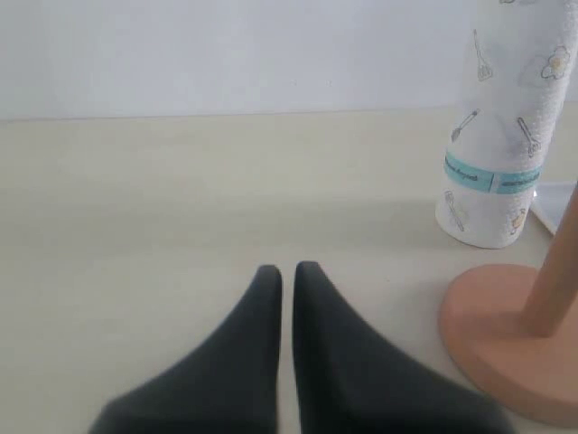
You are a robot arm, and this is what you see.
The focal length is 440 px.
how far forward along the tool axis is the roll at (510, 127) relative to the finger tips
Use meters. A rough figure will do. approximately 0.25 meters
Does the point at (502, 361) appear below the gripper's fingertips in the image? yes
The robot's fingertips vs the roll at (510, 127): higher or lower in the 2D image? lower
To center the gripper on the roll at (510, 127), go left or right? right
